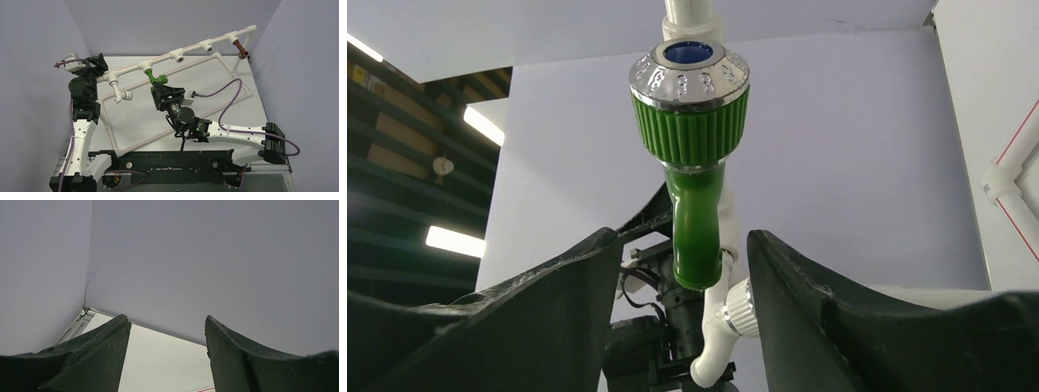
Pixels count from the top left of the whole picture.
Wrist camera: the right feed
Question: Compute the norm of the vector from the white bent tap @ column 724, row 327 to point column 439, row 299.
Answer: around 247.2 cm

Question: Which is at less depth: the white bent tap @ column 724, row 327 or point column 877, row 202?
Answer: the white bent tap @ column 724, row 327

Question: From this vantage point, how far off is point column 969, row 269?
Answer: around 57.5 cm

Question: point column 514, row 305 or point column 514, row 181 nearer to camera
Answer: point column 514, row 305

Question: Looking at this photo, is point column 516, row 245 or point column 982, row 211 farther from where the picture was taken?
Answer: point column 516, row 245

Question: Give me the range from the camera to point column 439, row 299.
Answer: around 209.8 cm

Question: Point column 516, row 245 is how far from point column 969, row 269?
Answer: around 84.3 cm

